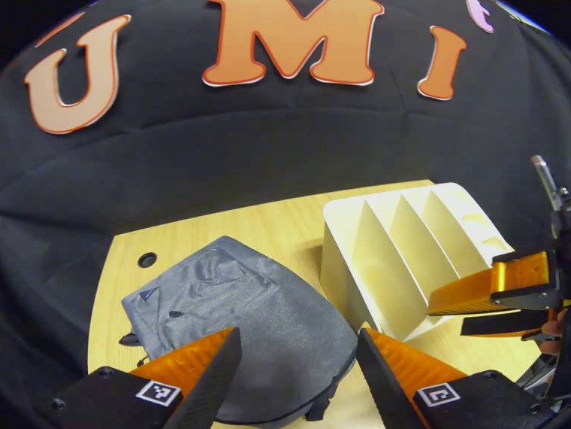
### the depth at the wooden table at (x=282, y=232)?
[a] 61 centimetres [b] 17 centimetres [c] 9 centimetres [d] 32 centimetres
a

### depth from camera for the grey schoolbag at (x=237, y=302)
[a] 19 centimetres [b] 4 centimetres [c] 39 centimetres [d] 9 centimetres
c

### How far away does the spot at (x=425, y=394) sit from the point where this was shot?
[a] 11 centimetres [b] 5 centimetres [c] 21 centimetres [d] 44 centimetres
b

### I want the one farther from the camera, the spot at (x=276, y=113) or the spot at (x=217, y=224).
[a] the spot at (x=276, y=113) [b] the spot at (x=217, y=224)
b

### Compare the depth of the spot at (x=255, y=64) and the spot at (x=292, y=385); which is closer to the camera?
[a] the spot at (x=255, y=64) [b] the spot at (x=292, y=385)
b

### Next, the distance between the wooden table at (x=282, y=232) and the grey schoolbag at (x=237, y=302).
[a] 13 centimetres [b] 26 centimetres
b

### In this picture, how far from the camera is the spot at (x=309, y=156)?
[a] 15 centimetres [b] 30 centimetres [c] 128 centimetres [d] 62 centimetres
d

